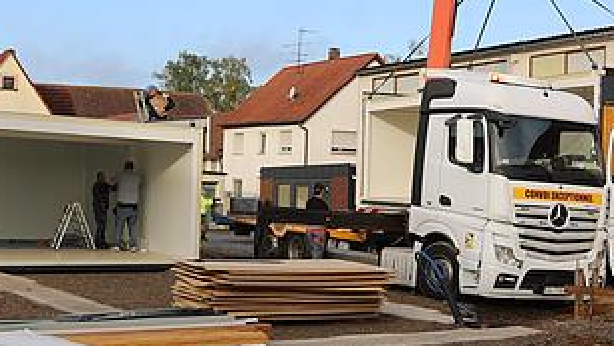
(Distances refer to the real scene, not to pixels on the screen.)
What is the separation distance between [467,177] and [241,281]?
3.53 m

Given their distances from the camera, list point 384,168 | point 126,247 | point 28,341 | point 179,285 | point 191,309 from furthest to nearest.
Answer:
point 126,247 > point 384,168 > point 179,285 > point 191,309 > point 28,341

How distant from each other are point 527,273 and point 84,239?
39.0 ft

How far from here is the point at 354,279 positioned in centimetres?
1447

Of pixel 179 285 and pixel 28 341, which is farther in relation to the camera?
pixel 179 285

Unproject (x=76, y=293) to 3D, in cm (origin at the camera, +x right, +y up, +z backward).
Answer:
(-322, -168, -1599)

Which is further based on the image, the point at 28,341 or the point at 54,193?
the point at 54,193

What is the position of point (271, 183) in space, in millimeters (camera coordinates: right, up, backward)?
(-687, -208, -21989)

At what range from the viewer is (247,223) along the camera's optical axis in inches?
897

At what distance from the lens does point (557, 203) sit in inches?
596

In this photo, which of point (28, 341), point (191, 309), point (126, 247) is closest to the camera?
point (28, 341)

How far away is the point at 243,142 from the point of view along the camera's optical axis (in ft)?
171

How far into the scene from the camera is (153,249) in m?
22.6

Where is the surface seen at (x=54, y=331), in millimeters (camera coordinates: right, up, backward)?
(-2181, -1368, -9881)

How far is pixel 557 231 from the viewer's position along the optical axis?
599 inches

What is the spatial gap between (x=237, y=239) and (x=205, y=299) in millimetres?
18338

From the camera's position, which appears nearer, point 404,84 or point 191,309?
point 191,309

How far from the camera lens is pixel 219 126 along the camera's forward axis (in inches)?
2184

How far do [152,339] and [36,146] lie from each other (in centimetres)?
1453

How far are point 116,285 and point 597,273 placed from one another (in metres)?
6.92

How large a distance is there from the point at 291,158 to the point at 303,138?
1.23 meters

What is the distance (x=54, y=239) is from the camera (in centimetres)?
2412

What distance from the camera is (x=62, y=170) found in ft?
81.1
